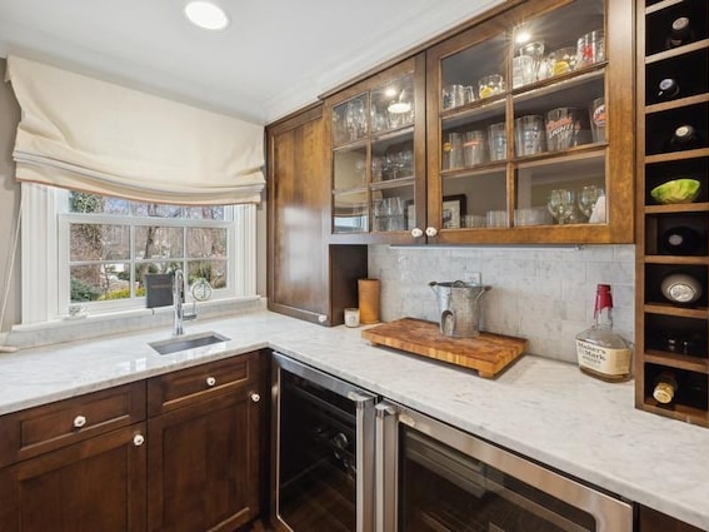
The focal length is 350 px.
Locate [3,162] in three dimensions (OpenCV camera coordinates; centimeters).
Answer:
(-161, -47, 155)

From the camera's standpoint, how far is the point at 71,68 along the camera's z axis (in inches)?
67.2

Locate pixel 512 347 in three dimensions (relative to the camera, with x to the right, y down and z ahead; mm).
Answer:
(631, 327, 1429)

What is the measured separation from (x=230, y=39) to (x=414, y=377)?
5.68 feet

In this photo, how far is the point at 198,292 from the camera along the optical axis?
7.26 ft

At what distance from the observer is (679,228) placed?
99 centimetres

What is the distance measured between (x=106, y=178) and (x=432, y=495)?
79.9 inches

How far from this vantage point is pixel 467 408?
3.48 feet

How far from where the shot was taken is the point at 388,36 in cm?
164

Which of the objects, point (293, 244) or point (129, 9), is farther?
point (293, 244)

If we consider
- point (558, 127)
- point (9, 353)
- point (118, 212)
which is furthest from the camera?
point (118, 212)

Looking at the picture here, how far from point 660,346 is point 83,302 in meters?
2.49

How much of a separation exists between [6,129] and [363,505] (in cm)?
222

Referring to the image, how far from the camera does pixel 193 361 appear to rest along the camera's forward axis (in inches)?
57.7

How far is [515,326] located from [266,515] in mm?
1516

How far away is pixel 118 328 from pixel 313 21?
72.5 inches

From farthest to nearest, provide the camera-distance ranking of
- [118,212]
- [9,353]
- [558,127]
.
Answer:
[118,212] → [9,353] → [558,127]

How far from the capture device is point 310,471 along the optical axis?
5.10ft

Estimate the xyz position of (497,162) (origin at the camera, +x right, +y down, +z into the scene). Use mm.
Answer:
(527, -385, 1319)

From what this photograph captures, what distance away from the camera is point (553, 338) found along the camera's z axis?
59.2 inches

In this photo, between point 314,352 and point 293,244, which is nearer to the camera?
point 314,352

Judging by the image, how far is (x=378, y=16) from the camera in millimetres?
1534
